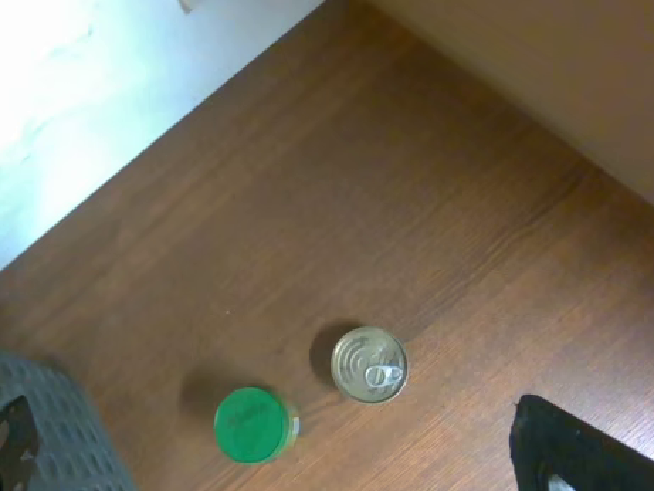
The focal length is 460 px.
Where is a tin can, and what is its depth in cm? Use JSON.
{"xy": [368, 354], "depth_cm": 46.1}
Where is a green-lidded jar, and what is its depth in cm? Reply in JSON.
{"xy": [257, 420], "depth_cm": 41.3}
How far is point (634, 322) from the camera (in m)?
0.446
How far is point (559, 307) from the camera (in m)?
0.465
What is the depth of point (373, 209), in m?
0.541
